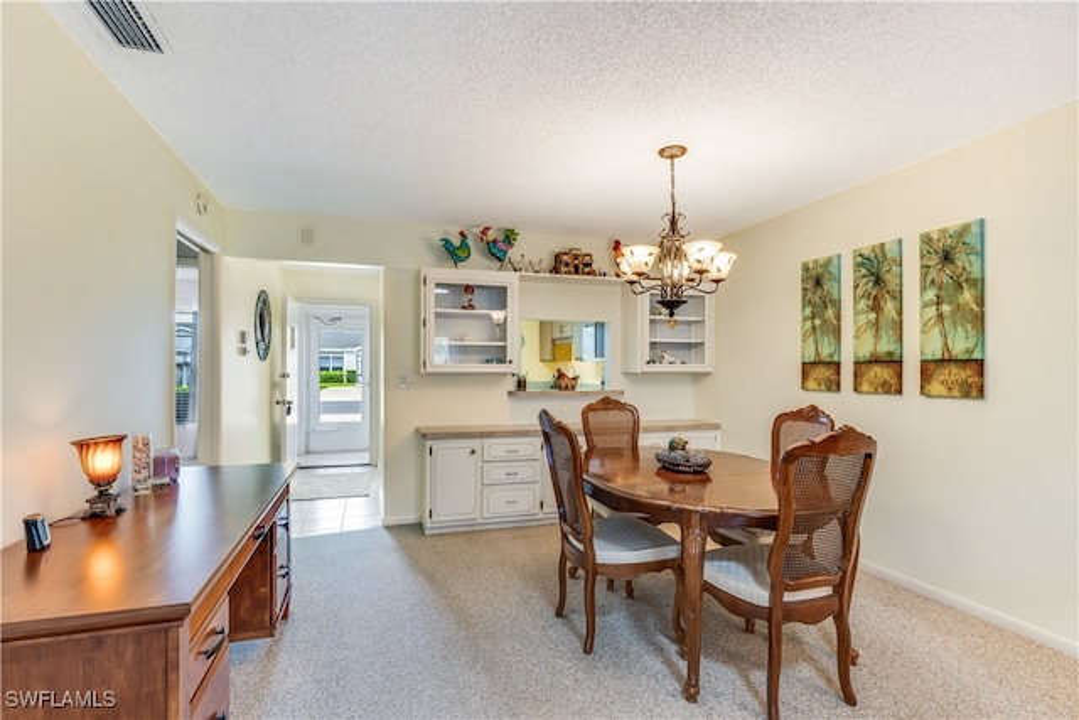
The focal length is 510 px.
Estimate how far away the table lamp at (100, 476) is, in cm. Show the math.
Edge pixels: (99, 436), (99, 517)
Physical size ≈ 28.1 cm
Size in pixels = 517 - 436 = 81 px
Depth = focal length * physical size / size in pixels = 510 * 28.1 / 81 = 176.9 cm
